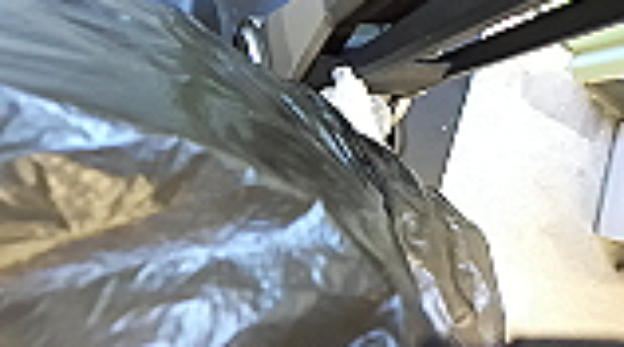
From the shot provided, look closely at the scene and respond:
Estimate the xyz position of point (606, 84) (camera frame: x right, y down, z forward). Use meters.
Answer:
(1.023, -0.309, 1.236)

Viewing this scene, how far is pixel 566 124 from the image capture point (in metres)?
1.200

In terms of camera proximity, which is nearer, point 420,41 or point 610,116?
point 420,41

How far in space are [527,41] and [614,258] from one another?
1.594 m

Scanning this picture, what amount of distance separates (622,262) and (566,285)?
36.0 centimetres

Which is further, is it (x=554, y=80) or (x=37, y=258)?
(x=554, y=80)

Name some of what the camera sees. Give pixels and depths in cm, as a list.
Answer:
- pale floor [543, 218]: 117.5 cm

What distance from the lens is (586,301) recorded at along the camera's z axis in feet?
4.277

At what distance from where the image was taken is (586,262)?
1.293 meters

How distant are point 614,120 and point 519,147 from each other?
0.546 metres

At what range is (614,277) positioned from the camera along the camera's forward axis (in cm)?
138.1

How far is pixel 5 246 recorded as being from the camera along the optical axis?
8.0cm

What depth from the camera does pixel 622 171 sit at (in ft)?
4.241

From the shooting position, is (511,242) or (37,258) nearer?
(37,258)

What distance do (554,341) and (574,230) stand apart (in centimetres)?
148.1

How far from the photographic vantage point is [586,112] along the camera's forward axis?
49.02 inches

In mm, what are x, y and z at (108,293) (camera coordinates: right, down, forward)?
(-49, 29, 87)

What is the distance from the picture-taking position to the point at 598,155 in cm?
129.3
